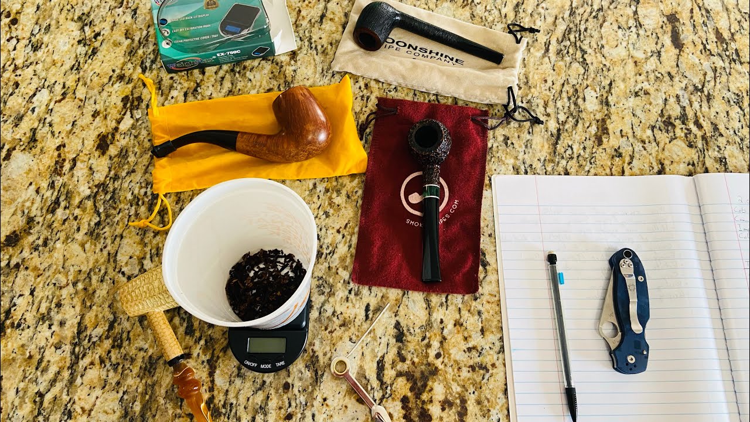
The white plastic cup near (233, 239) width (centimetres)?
12.1cm
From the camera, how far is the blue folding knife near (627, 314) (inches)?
17.9in
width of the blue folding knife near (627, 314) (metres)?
0.038m
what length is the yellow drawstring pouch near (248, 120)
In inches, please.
7.4in
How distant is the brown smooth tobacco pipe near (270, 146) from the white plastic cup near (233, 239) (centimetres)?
9.1cm
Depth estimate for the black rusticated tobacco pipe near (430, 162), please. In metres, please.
0.491m
